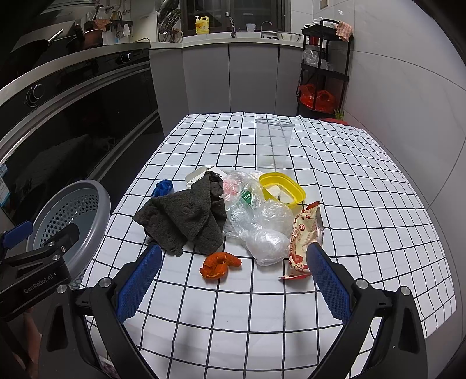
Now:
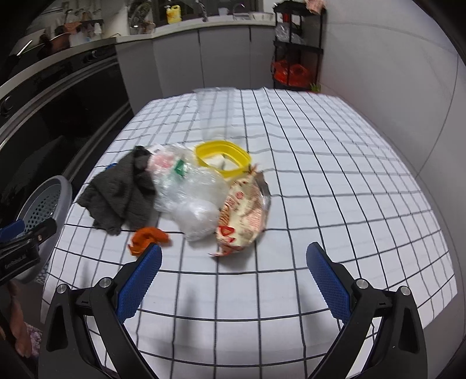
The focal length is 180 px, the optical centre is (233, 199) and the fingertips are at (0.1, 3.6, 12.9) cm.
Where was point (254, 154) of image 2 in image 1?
[304, 187]
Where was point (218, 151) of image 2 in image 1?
[274, 182]
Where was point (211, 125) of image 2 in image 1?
[259, 152]
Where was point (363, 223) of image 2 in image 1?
[388, 252]
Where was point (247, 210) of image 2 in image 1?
[307, 240]
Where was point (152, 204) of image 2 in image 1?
[222, 229]
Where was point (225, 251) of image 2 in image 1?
[293, 275]
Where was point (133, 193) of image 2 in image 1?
[209, 219]
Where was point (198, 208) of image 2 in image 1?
[275, 239]
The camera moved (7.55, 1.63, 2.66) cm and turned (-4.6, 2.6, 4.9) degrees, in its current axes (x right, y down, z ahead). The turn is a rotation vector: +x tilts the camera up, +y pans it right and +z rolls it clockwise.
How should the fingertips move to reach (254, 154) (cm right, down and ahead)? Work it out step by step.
In image 1: (304, 187)
Lens distortion: too large to triangulate
Estimated depth ≈ 27.9 cm
Right of the camera ≈ 3.4 cm
Down from the camera ≈ -7.2 cm
Offset = (right, down, depth) - fingertips = (3.4, -7.2, 27.9) - (0.1, 3.6, 12.9) = (3.3, -10.8, 15.0) cm
If I closed now, would that point be between the fingertips? no
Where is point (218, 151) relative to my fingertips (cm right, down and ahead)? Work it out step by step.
In image 1: (274, 182)
Lens distortion: small
Without the rotation = (274, 182) rotated by (4.6, -2.6, -4.9) degrees = (264, 164)
Parallax in x = 264 - 218 = 46 px
Pixels from centre = 264 - 233 = 31 px
Depth = (focal length * move right - pixels from centre * move ahead) / parallax = (180 * 7.55 - 31 * 2.66) / 46 = (1359 - 82.46) / 46 = 1276.54 / 46 = 27.8 cm
Right of the camera ≈ -2.5 cm
Down from the camera ≈ -7.6 cm
Offset = (right, down, depth) - fingertips = (-2.5, -7.6, 27.8) - (0.1, 3.6, 12.9) = (-2.6, -11.2, 14.9) cm
If I closed now, would that point be between the fingertips? no
